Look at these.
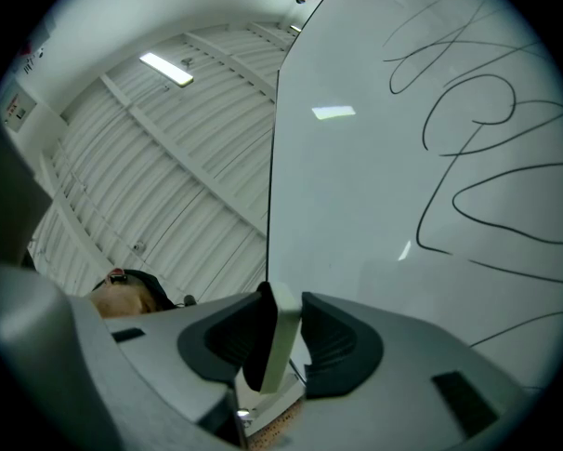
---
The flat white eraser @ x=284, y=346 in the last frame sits 0.1 meters from the camera.
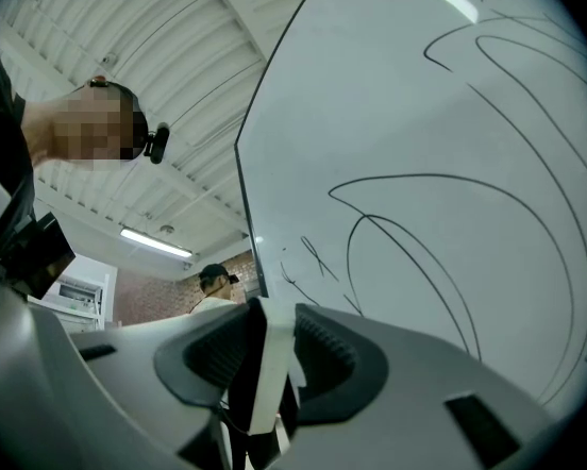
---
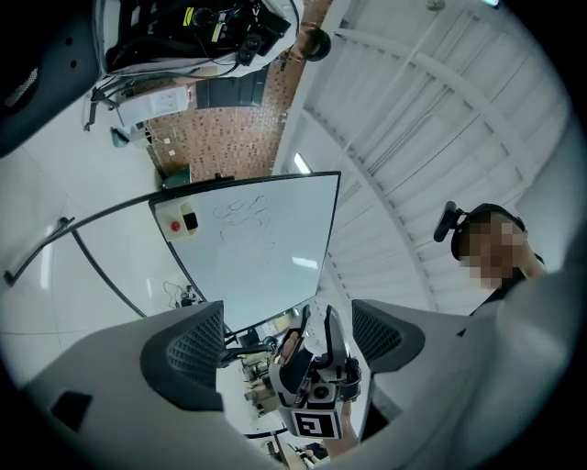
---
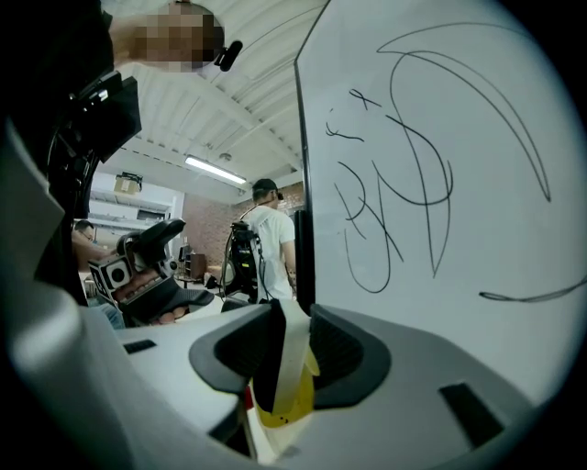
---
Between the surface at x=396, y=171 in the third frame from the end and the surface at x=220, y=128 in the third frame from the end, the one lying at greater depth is the surface at x=220, y=128 in the third frame from the end.
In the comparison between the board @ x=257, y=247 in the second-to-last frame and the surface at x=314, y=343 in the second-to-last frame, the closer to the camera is the board @ x=257, y=247 in the second-to-last frame.
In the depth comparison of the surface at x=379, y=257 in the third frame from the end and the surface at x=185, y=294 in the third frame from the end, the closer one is the surface at x=379, y=257 in the third frame from the end.
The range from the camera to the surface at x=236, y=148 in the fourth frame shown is 2.2 meters.
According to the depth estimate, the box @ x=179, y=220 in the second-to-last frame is 0.4 meters from the camera.
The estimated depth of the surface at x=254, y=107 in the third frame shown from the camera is 1.8 meters.
